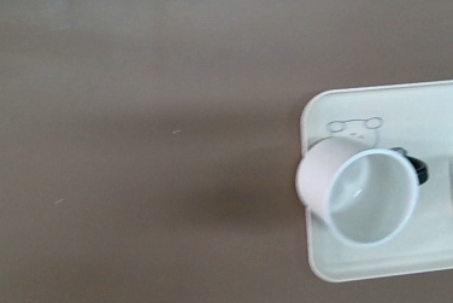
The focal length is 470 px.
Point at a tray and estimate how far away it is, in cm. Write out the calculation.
Pixel: (437, 121)
Endpoints: (433, 82), (450, 269)
Apparent size = √((450 - 433)² + (269 - 82)²) = 188 px
True size ≈ 22.2 cm
Distance = focal length × true size / apparent size = 470 × 22.2 / 188 = 55.5 cm
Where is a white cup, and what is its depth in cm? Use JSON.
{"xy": [360, 188], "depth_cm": 52.3}
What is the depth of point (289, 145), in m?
0.506
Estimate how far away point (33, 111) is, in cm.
47.4
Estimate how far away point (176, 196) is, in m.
0.506
